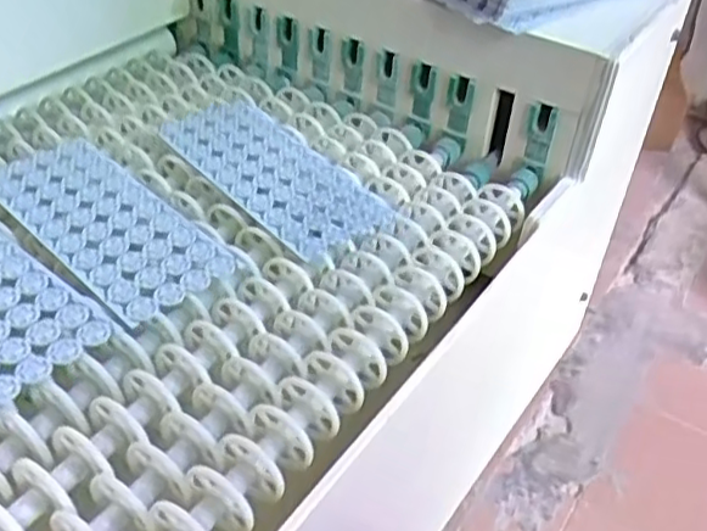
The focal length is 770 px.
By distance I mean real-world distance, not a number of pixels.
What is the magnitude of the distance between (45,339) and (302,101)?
0.344m

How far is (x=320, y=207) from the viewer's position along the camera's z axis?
54.0 centimetres

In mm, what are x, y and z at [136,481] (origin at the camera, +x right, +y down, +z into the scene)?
(-108, 107, 383)

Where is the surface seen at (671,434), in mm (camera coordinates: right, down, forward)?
(665, 353, 1613)

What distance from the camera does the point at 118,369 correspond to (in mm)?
435

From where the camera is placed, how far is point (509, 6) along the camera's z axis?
23.29 inches

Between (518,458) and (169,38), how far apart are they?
3.718 feet

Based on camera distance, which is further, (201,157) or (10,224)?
(201,157)

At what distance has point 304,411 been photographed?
1.393ft

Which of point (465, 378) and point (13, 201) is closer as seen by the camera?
point (13, 201)

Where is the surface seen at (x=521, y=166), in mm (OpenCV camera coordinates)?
(139, -82, 636)

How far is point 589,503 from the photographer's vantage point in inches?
57.68

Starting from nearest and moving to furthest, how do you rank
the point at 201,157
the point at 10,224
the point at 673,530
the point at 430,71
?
1. the point at 10,224
2. the point at 201,157
3. the point at 430,71
4. the point at 673,530

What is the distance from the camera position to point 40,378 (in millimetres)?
408

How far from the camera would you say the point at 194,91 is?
689mm

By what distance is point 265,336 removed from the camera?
1.483 feet

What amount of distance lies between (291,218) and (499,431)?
0.435 metres

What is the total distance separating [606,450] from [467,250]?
45.89 inches

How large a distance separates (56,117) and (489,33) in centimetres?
36.4

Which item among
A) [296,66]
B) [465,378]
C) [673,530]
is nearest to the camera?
[296,66]

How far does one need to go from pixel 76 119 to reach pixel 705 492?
1.405 metres

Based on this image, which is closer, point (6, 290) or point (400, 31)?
point (6, 290)

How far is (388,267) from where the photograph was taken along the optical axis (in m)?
0.519
